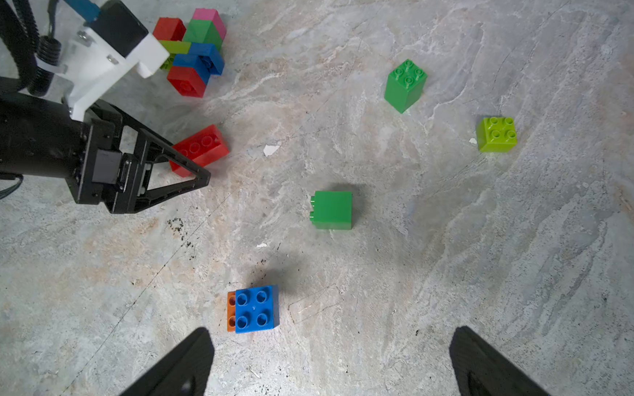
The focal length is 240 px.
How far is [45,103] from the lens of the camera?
0.193 metres

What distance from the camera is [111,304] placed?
0.911ft

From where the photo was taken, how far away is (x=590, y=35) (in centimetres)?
32.2

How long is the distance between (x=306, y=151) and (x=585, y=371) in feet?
1.127

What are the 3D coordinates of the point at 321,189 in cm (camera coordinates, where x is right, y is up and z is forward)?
(0.7, 0.9, 29.4)

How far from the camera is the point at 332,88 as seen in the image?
337 millimetres

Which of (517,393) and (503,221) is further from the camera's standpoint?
(503,221)

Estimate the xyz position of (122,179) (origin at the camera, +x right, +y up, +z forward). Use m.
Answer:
(-0.167, 0.015, 0.218)

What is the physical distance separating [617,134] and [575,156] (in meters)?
0.061

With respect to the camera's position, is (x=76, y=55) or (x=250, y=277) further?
(x=250, y=277)

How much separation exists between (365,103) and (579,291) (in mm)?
299

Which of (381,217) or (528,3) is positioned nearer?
(381,217)

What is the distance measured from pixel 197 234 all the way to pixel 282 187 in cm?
11.2

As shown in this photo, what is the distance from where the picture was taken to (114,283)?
0.285m

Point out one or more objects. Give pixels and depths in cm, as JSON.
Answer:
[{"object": "blue brick", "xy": [256, 308], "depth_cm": 20.5}]

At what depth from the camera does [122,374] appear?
25.5 cm

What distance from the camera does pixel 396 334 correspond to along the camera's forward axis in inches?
9.41

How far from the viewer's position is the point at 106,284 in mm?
286
